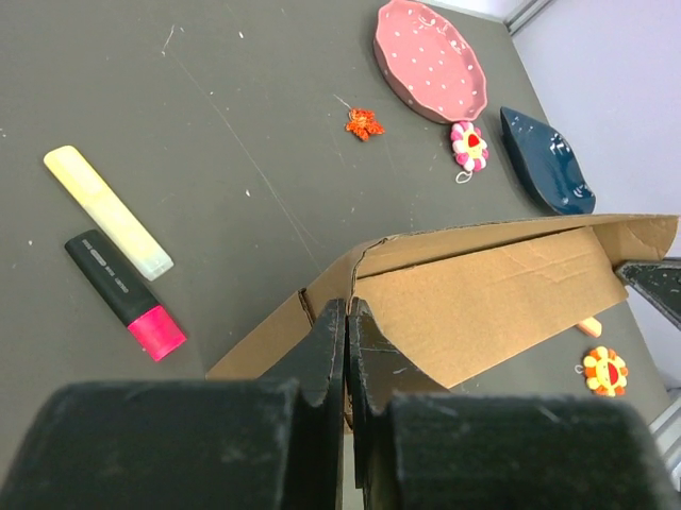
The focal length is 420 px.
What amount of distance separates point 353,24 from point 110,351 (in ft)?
1.57

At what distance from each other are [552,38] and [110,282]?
0.83 metres

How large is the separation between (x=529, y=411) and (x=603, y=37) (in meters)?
0.86

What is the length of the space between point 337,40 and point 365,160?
6.59 inches

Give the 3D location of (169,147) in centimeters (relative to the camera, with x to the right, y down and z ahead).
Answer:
(-15.2, -9.4, 35.7)

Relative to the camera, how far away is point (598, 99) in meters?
0.70

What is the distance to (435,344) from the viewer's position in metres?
0.20

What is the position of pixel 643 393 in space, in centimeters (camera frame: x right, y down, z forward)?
(43.7, 20.2, 60.4)

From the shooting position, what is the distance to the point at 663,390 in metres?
0.64

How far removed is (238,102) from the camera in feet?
1.34

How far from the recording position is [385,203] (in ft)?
1.52

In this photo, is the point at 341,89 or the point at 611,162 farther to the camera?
the point at 611,162

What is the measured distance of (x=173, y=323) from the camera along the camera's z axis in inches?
11.88

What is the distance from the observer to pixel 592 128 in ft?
2.36

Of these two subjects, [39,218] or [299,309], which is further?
[39,218]

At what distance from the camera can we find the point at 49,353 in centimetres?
27.0

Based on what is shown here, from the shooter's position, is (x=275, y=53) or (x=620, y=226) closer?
(x=620, y=226)
